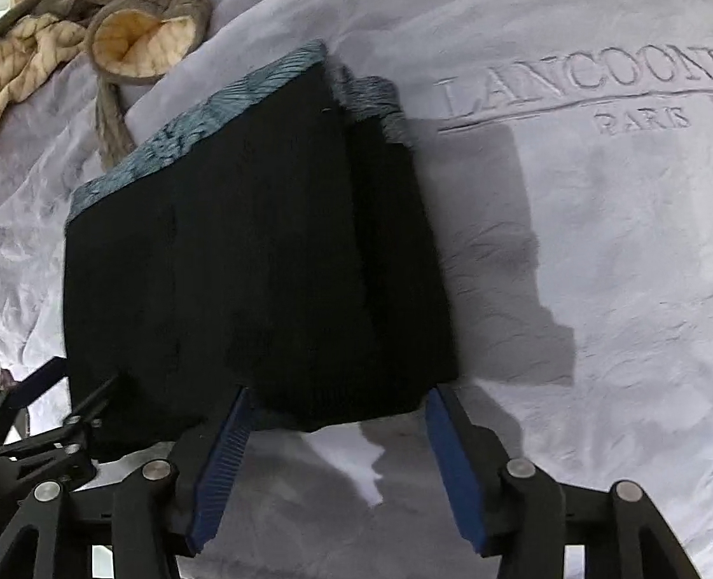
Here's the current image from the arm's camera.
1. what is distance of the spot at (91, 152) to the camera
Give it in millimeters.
316 mm
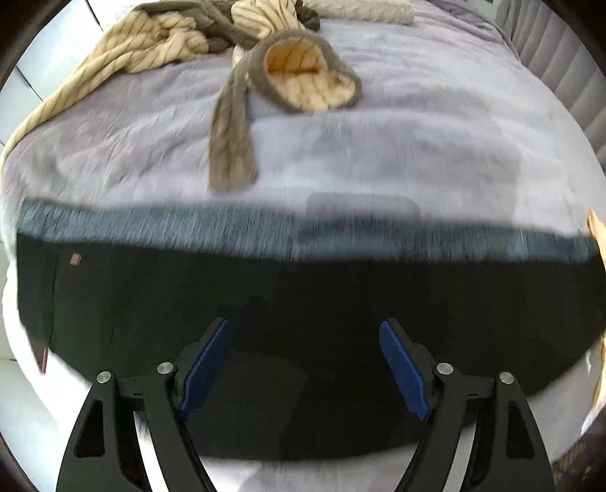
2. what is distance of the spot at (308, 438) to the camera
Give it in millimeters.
129 mm
